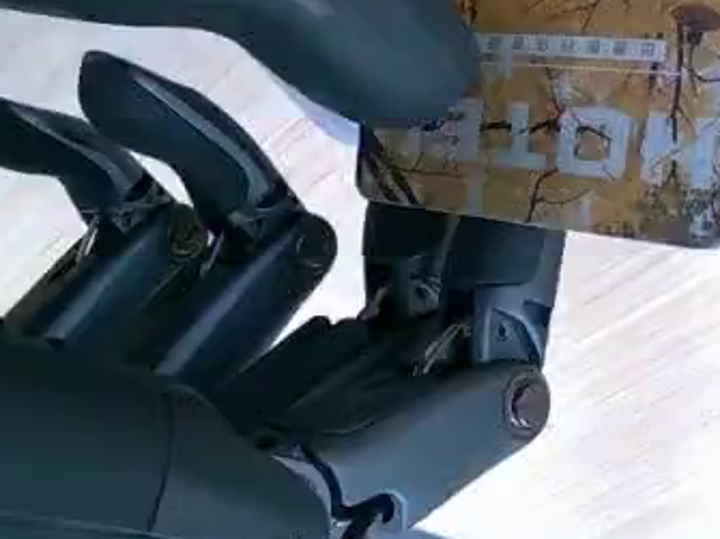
> Which has more distance from the camera: pixel (x=701, y=280) or pixel (x=488, y=510)?
pixel (x=488, y=510)
> Which of pixel (x=630, y=376) or pixel (x=632, y=537) is the shorter distance from the camera?
pixel (x=630, y=376)
> Is pixel (x=7, y=76) nearer the camera than pixel (x=592, y=310), or is it the reverse?
pixel (x=7, y=76)
> Pixel (x=566, y=361) — depth? In millimeters, please. Number only.
288
> How far off is pixel (x=7, y=76) from pixel (x=488, y=510)? In millimeters, please. Number only.
252
